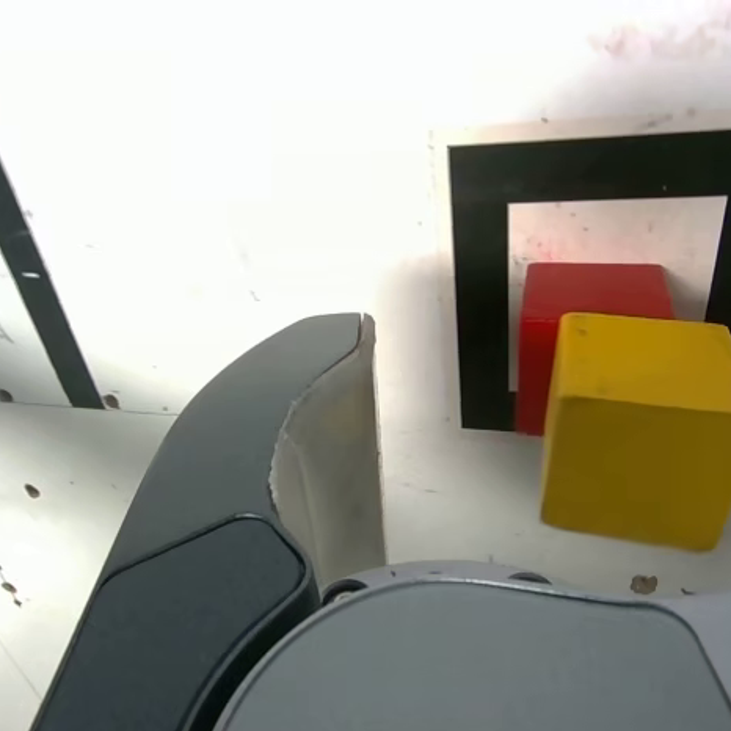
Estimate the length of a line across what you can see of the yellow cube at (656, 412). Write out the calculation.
True span: about 5.4 cm
Endpoints: (638, 541), (669, 321)
Span in the image = sqrt((669 - 638)^2 + (541 - 321)^2) = 222 px
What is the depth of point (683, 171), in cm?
17.2
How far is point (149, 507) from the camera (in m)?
0.078
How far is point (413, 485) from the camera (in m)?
0.263
